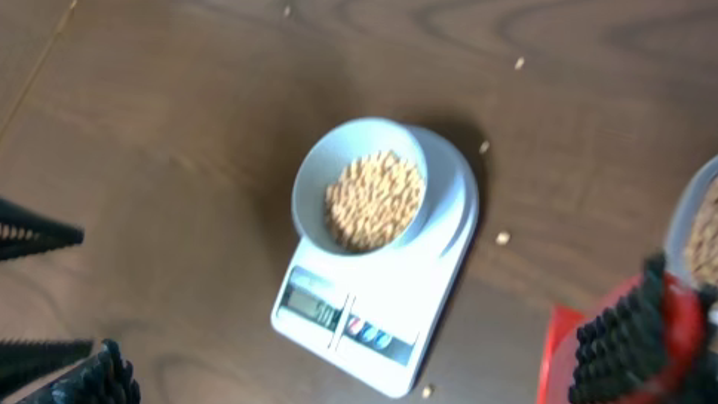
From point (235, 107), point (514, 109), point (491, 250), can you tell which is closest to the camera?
point (491, 250)

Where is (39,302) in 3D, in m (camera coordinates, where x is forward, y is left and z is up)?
(0.650, 0.438, -0.137)

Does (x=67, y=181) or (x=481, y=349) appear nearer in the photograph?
(x=481, y=349)

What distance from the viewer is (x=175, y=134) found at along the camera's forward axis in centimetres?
63.8

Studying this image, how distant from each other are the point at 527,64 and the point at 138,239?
49.5 centimetres

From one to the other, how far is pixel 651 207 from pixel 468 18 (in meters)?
0.258

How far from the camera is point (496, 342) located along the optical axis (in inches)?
15.23

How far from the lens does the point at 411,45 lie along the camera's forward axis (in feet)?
1.701

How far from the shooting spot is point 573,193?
39.8 cm

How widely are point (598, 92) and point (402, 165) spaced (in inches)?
7.10

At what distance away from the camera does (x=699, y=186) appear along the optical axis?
11.76 inches

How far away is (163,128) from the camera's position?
0.652 metres

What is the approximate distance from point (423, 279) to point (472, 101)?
0.182 m

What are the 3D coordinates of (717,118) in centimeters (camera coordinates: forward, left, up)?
(37.1, -27.7, 6.5)

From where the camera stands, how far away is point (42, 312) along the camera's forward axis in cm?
64.0

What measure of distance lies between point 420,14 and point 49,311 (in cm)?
60.6

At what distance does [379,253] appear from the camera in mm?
362

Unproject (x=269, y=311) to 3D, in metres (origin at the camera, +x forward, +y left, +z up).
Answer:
(0.488, 0.091, -0.111)

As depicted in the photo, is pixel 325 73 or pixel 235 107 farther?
pixel 235 107

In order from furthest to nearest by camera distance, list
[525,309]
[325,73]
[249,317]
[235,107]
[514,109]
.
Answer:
1. [235,107]
2. [325,73]
3. [249,317]
4. [514,109]
5. [525,309]

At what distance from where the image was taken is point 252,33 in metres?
0.637

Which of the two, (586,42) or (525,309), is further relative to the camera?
(586,42)

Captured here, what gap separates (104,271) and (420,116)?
44.5 cm
